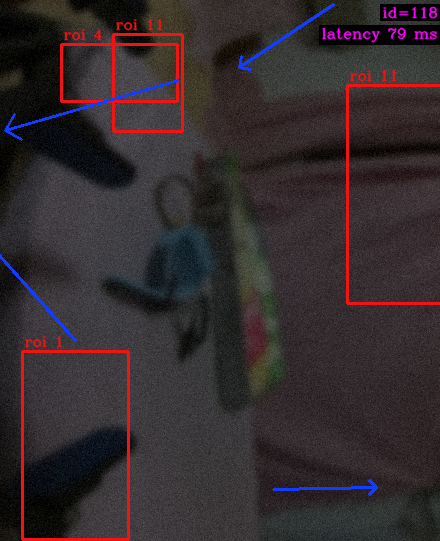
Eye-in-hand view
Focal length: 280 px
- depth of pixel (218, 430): 289 millimetres
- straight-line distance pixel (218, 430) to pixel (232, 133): 1858 millimetres
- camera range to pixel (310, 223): 1164 millimetres
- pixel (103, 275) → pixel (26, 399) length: 93 millimetres
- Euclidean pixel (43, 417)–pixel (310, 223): 1192 millimetres
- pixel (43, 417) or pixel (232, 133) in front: pixel (43, 417)
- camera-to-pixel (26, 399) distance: 97 millimetres
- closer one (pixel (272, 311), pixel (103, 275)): pixel (103, 275)
